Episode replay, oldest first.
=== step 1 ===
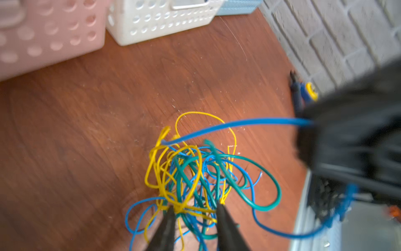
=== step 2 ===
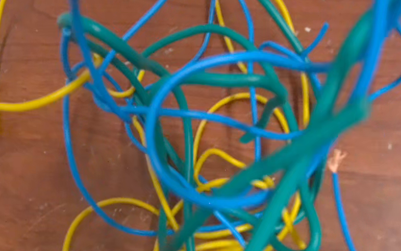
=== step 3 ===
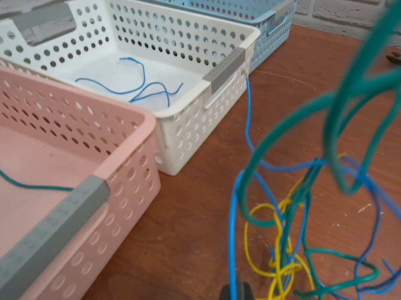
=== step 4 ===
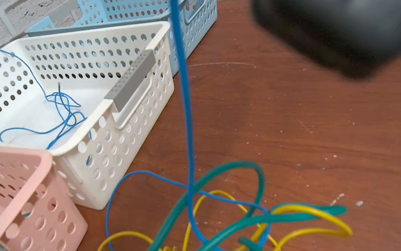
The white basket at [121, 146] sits 23.6 centimeters from the camera.
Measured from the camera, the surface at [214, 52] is 41.4 centimeters away.
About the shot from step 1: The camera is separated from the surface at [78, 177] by 11.5 centimeters.
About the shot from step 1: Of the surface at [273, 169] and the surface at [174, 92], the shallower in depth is the surface at [174, 92].
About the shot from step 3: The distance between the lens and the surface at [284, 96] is 33.6 centimeters.
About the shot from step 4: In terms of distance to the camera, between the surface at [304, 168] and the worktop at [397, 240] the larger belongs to the surface at [304, 168].
